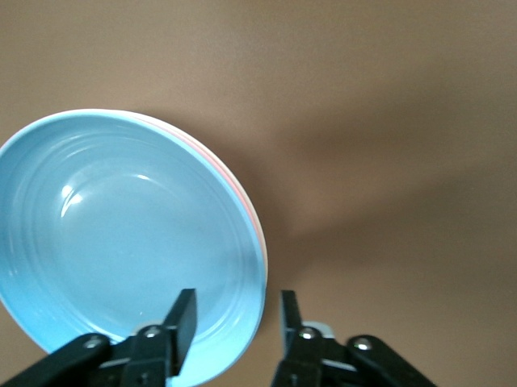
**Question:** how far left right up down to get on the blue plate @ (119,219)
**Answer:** 9.0 cm left, then 3.5 cm up

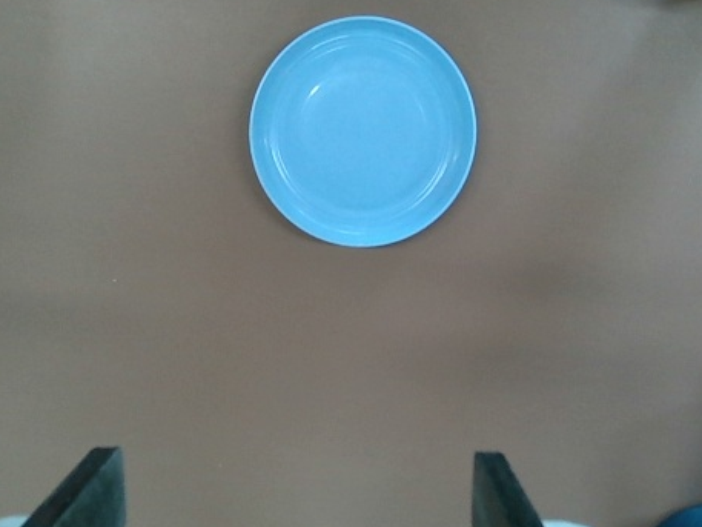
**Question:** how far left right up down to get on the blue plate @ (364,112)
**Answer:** 3.4 cm right, then 13.9 cm up

